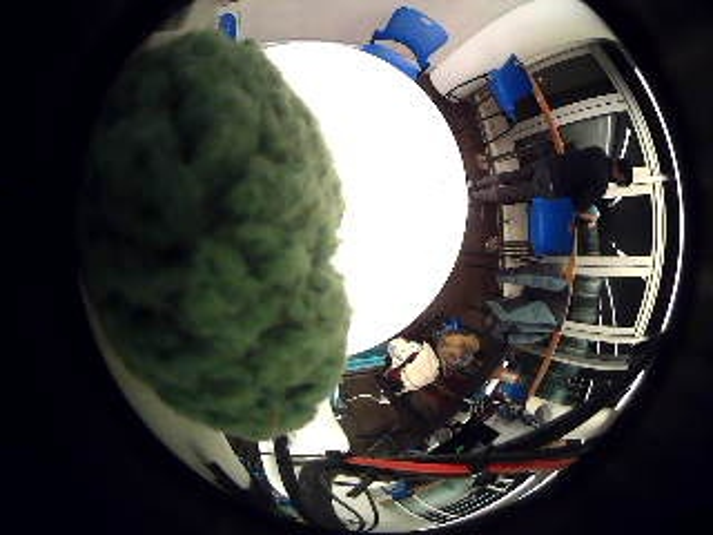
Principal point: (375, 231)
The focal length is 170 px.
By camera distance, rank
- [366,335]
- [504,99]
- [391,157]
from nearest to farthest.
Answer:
[366,335] < [391,157] < [504,99]

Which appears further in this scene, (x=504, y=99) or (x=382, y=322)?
(x=504, y=99)

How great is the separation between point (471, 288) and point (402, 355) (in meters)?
1.156

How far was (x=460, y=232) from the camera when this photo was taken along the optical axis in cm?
59.7

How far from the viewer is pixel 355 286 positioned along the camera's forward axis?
0.421 metres

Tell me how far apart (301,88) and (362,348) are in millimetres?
796

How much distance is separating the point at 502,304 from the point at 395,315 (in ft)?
3.916

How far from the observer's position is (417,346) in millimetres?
1041

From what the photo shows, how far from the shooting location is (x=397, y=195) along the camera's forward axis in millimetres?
487

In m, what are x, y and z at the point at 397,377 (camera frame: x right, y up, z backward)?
(0.145, -1.107, -0.940)

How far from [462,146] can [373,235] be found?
1984 millimetres

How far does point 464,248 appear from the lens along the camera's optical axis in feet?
5.494

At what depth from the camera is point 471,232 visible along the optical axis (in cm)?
174.1

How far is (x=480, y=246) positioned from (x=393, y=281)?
1.801 m

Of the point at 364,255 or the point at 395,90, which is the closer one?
the point at 364,255

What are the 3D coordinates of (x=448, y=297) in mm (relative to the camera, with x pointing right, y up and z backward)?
(724, -720, -1534)

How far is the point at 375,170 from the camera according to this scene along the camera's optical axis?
462mm

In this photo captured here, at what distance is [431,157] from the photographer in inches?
21.73

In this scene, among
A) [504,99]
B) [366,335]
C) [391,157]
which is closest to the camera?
[366,335]

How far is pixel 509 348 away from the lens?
70.2 centimetres

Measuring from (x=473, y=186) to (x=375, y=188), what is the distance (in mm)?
1739

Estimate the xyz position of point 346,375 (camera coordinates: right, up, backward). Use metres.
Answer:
(-0.109, -0.513, -0.443)
